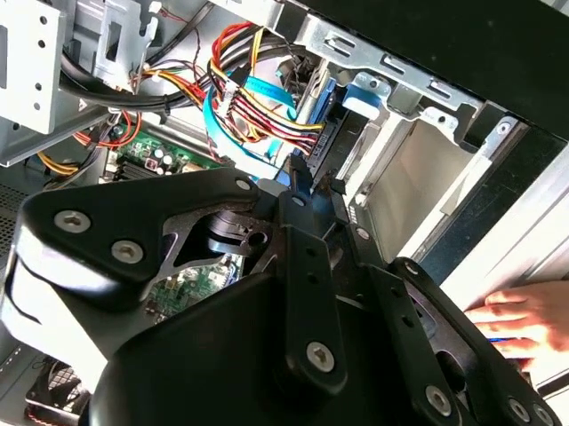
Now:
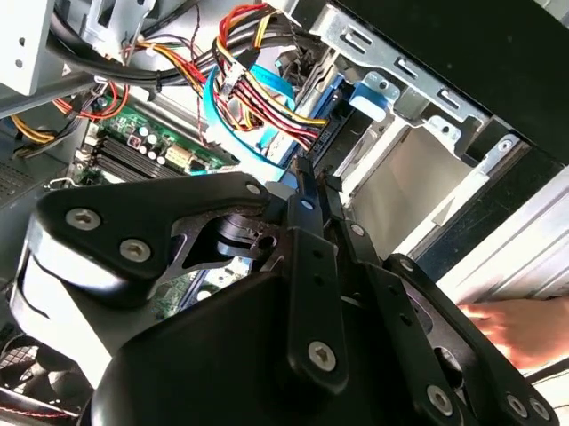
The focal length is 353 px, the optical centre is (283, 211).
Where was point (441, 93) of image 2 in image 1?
[431, 85]
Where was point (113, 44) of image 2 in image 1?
[121, 76]
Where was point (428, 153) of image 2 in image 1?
[435, 143]
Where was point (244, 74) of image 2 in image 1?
[238, 91]
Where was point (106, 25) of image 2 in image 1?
[113, 59]
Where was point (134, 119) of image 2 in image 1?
[149, 143]
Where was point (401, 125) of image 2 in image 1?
[397, 120]
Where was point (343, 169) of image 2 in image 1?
[346, 170]
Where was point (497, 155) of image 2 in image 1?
[497, 139]
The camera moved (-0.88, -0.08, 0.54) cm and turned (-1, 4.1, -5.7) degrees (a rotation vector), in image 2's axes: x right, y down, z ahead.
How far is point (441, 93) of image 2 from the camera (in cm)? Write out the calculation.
In image 1: (431, 85)
Lens distortion: small
Without the rotation = (431, 85) rotated by (1, -4.1, 5.7) degrees = (415, 95)
Shift in x = 415 - 441 = -26 px
Pixels from centre = 415 - 283 = 132 px
Depth = (focal length * move right - pixels from centre * move ahead) / shift = (353 * (-0.88) - 132 * 0.54) / (-26) = (-310.64 - 71.28) / (-26) = -381.92 / (-26) = 14.7 cm
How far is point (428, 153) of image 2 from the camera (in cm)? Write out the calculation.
In image 1: (435, 143)
Lens distortion: small
Without the rotation = (435, 143) rotated by (1, -4.1, 5.7) degrees = (412, 152)
Shift in x = 412 - 428 = -16 px
Pixels from centre = 412 - 283 = 129 px
Depth = (focal length * move right - pixels from centre * move ahead) / shift = (353 * (-0.88) - 129 * 0.54) / (-16) = (-310.64 - 69.66) / (-16) = -380.3 / (-16) = 23.8 cm
